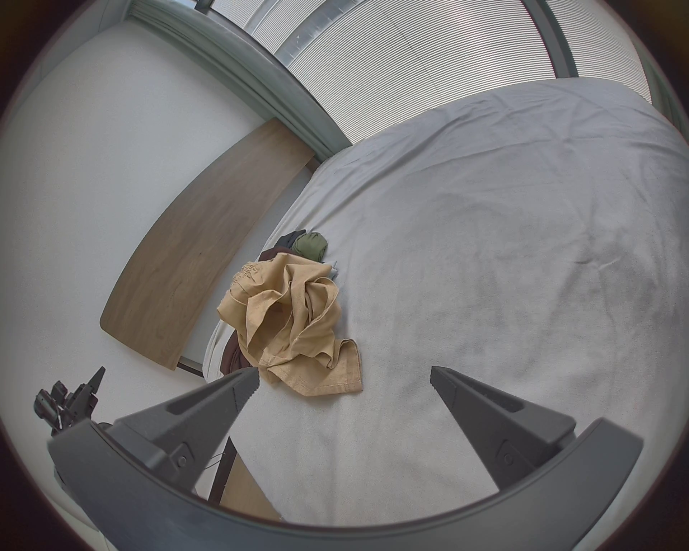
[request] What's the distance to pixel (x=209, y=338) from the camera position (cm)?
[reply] 71.8 centimeters.
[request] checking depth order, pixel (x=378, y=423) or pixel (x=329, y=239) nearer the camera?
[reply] Pixel (x=378, y=423).
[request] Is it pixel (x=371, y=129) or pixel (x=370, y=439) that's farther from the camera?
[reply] Pixel (x=371, y=129).
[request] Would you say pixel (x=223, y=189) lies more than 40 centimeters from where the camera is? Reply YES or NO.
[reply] YES.
